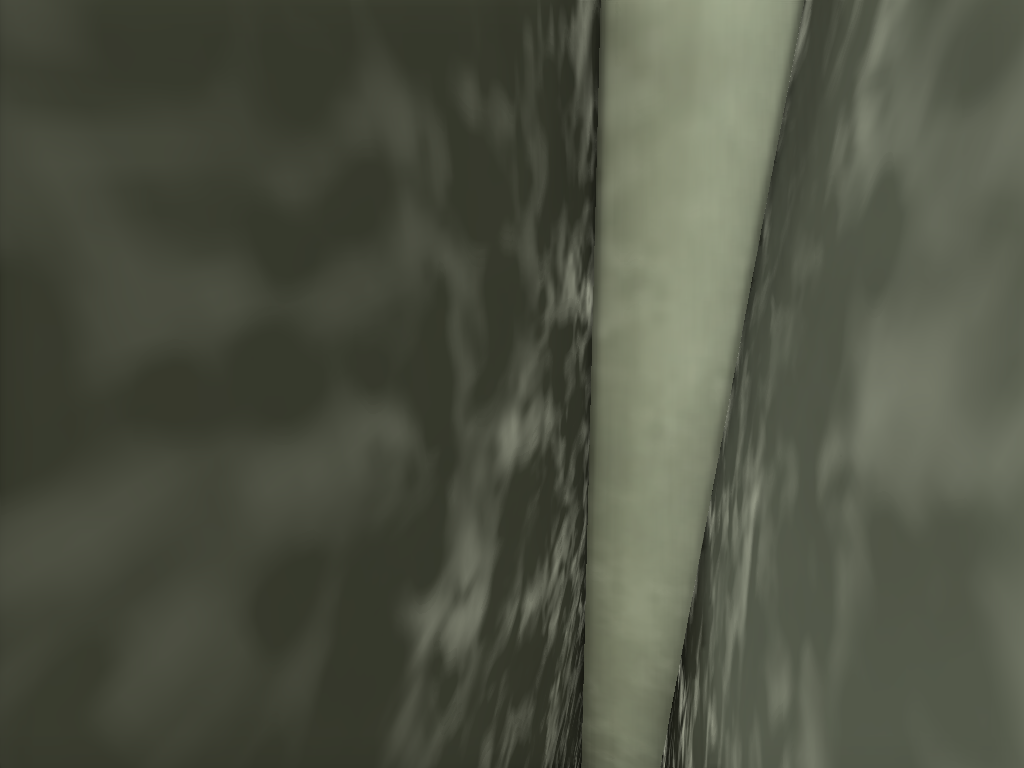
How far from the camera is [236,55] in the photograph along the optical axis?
0.062m

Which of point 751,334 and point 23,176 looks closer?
point 23,176

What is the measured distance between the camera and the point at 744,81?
0.237 m

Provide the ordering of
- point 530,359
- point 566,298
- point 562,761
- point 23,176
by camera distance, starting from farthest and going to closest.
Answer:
point 562,761
point 566,298
point 530,359
point 23,176

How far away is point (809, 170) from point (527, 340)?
124mm

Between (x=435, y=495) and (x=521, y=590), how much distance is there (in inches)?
5.01

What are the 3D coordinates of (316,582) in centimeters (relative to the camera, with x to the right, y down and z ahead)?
(-3.9, 4.0, 8.8)

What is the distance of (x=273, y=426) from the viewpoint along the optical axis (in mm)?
74

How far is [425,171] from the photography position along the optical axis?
0.107 m

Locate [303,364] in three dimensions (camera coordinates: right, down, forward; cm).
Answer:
(-3.7, -0.3, 7.9)

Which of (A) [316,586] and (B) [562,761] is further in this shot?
(B) [562,761]

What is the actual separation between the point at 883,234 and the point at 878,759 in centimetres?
9.8

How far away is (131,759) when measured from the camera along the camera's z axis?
0.194 ft

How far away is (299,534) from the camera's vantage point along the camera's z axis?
0.083 meters

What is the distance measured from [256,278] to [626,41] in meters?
0.272

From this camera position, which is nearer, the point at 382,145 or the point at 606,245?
the point at 382,145

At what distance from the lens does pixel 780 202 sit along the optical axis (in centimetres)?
21.5

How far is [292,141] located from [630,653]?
552 mm

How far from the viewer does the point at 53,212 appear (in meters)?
0.046

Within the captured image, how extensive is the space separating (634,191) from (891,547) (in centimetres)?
25.3

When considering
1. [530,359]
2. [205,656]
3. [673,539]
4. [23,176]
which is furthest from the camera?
[673,539]

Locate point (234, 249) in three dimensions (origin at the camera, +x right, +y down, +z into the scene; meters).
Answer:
(-0.041, -0.020, 0.065)

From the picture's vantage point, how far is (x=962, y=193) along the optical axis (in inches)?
2.67
